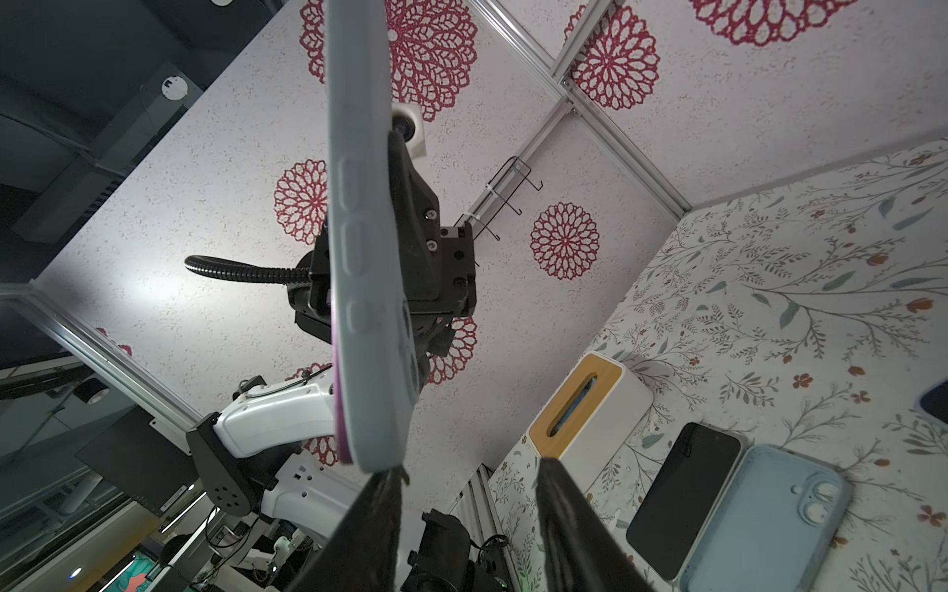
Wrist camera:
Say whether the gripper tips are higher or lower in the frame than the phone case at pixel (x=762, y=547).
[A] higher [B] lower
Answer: [A] higher
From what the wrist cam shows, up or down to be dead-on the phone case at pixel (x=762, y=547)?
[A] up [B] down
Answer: [B] down
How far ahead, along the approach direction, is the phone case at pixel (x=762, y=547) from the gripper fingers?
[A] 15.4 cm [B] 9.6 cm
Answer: [B] 9.6 cm
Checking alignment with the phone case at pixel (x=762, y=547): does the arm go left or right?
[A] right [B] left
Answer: [A] right
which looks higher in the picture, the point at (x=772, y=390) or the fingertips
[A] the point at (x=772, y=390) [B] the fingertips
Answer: [A] the point at (x=772, y=390)
